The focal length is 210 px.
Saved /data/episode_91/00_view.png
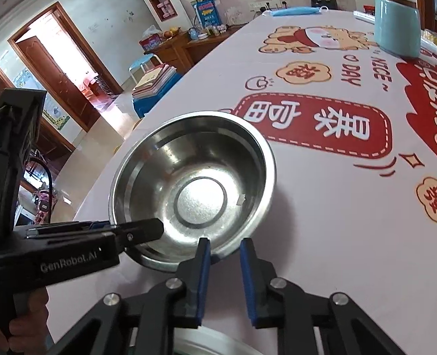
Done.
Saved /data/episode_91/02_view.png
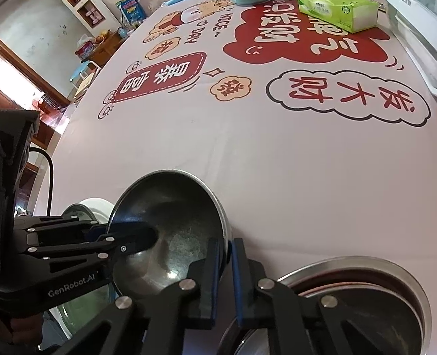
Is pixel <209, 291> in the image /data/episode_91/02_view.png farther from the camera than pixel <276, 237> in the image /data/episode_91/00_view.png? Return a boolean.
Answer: false
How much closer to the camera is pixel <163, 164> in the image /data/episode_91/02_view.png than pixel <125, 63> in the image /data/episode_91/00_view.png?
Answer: 2598 mm
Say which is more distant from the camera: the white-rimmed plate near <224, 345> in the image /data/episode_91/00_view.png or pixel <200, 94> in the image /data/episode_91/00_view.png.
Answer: pixel <200, 94> in the image /data/episode_91/00_view.png
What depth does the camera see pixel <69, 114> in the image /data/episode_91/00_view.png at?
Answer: 2322 mm
